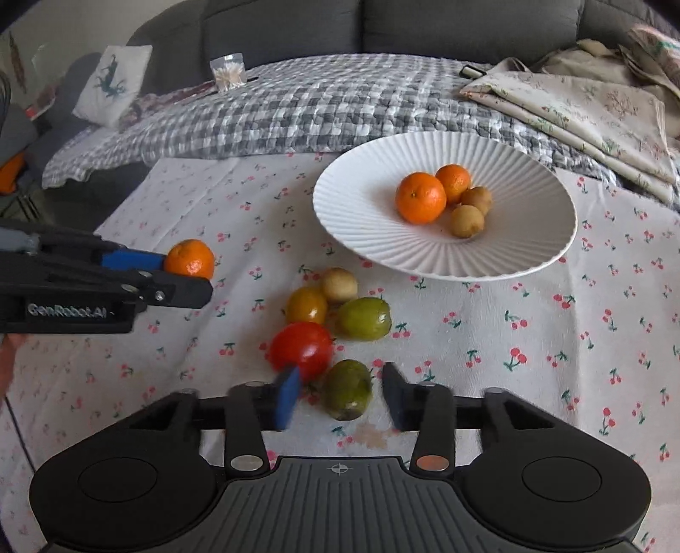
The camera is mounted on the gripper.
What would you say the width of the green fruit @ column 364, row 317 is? about 1.3 inches
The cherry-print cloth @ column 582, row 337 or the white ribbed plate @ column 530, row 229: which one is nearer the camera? the cherry-print cloth
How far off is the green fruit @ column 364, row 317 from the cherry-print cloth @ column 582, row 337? about 6.0 inches
